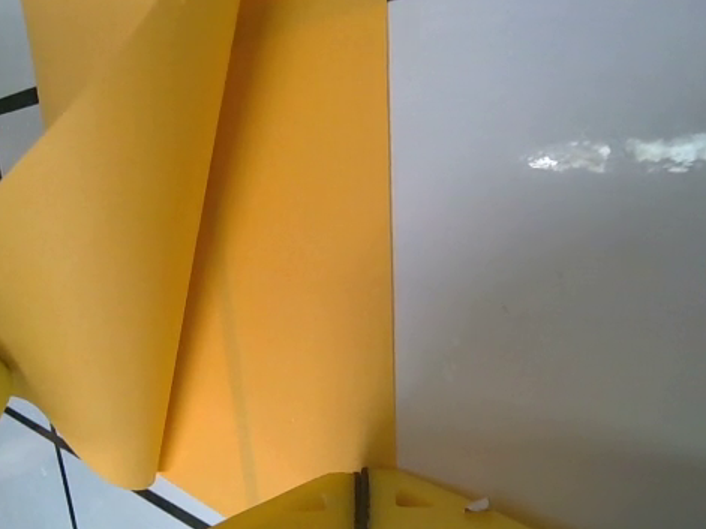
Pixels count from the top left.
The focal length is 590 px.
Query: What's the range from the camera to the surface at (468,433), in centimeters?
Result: Depth: 7.8 centimeters.
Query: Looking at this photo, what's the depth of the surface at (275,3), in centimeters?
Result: The depth is 8.5 centimeters.
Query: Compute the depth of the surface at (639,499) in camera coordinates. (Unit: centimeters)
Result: The depth is 6.5 centimeters.
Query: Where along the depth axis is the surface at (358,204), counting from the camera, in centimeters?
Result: Estimated at 8.3 centimeters.
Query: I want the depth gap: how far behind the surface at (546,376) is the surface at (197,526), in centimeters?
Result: It's 6.5 centimeters deeper.
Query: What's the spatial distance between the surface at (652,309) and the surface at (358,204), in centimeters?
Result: It's about 4.0 centimeters.
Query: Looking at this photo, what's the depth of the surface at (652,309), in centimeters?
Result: Roughly 6.0 centimeters from the viewpoint.
